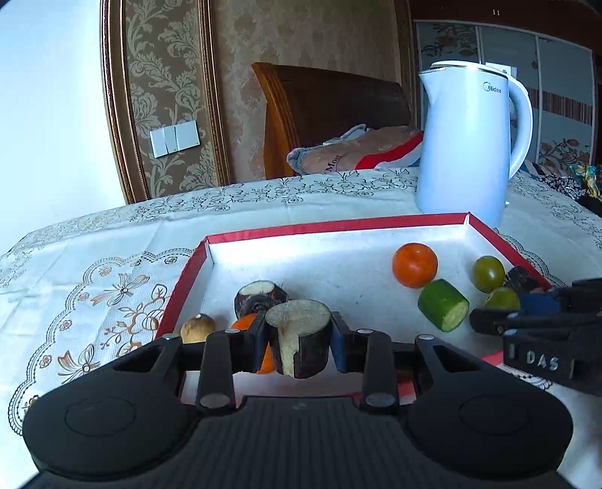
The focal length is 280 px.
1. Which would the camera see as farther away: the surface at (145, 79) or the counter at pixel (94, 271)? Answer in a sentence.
Between the surface at (145, 79) and the counter at pixel (94, 271), the object deeper in the scene is the surface at (145, 79).
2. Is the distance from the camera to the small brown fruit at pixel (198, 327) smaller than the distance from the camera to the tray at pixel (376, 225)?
yes
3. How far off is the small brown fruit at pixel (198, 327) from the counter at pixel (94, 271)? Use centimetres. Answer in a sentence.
The distance from the counter at pixel (94, 271) to the small brown fruit at pixel (198, 327) is 24.2 cm.
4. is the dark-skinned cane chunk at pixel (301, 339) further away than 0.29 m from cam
no
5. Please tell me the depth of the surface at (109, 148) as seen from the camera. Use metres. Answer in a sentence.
The surface at (109, 148) is at a depth of 0.652 m.
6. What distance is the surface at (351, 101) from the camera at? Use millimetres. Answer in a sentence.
From where the picture was taken, the surface at (351, 101) is about 1477 mm away.
